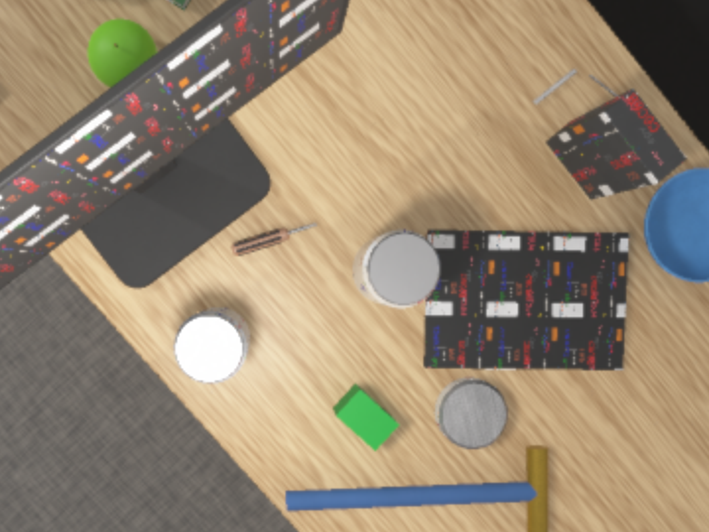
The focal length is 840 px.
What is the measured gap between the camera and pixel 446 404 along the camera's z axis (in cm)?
100.7

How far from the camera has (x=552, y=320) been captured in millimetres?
1043

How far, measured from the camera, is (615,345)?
1.050 meters

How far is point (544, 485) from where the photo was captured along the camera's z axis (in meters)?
1.027

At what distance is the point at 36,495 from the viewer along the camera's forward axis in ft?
5.442

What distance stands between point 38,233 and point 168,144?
0.491ft

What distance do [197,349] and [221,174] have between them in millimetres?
240

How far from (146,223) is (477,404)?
1.480ft

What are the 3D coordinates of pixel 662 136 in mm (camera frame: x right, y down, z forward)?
(309, -128, 877)

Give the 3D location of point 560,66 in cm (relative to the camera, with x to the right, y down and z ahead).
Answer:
(24.9, -24.0, 106.0)

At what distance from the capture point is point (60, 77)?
1005mm

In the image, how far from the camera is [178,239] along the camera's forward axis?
1005 millimetres

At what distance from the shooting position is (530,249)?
3.418ft

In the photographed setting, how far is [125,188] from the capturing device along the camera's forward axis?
33.86 inches

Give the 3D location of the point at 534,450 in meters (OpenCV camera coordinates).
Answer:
(0.221, 0.226, 1.027)

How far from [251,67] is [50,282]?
1.048 meters
